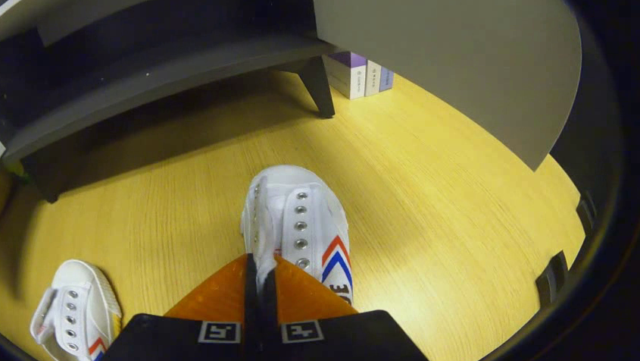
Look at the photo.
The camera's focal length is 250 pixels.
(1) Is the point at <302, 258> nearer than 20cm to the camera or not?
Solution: Yes
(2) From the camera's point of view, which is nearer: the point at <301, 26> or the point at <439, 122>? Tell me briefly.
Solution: Closer: the point at <301, 26>
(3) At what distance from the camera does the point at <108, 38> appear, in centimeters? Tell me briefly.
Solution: Looks like 24.7cm.
